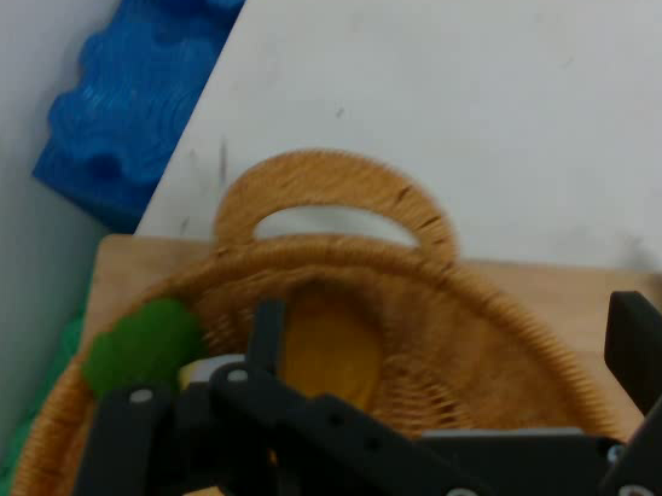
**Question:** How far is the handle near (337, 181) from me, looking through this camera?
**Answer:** 29.3 cm.

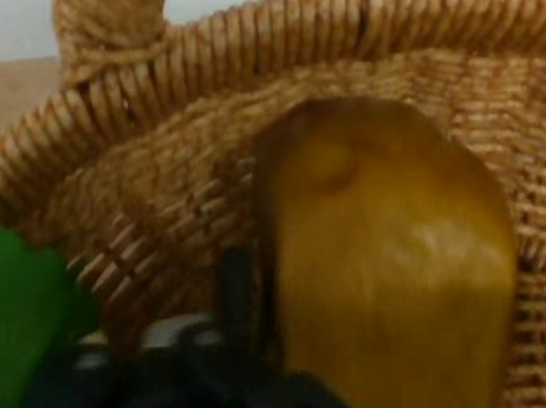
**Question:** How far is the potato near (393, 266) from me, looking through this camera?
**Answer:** 18.2 cm.

